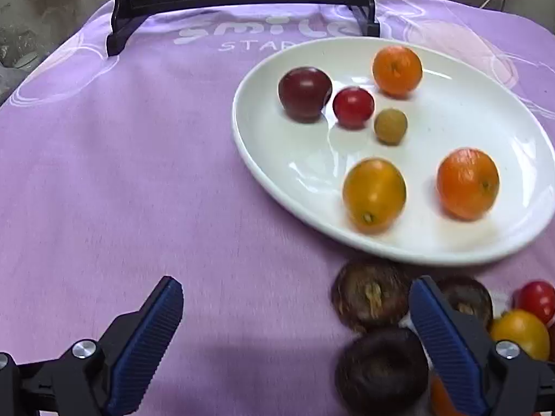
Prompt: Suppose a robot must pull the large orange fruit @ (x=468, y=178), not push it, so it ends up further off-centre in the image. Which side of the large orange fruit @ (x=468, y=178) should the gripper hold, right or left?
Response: right

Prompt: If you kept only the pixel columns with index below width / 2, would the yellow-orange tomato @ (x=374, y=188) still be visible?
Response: no

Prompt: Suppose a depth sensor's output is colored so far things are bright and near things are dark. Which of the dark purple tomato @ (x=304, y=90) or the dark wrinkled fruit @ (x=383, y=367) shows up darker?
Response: the dark wrinkled fruit

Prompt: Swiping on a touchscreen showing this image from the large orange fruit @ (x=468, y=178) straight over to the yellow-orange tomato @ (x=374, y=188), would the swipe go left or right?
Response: left

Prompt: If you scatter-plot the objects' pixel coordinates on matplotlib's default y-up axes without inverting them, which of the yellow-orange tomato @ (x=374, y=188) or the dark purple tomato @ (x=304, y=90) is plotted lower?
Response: the dark purple tomato

